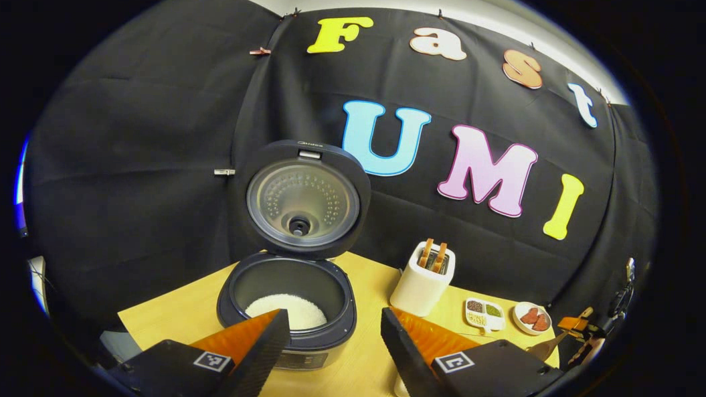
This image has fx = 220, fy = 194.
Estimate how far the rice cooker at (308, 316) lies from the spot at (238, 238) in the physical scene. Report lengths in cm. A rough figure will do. 73
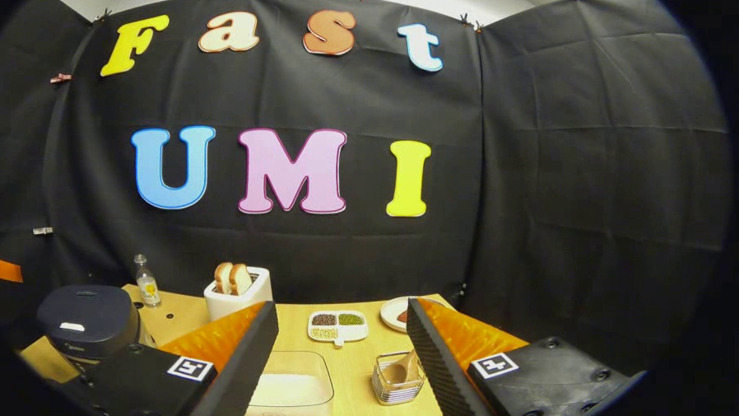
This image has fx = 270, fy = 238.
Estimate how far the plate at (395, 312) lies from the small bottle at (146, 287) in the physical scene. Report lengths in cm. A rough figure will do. 76
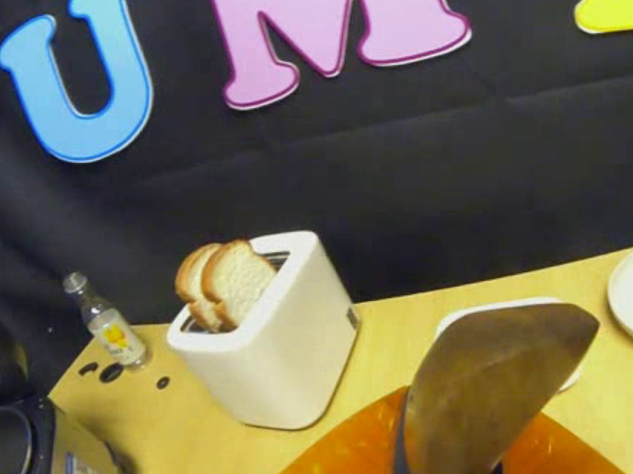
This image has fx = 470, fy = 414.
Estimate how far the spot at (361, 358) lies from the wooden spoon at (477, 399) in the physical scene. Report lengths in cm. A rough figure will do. 49
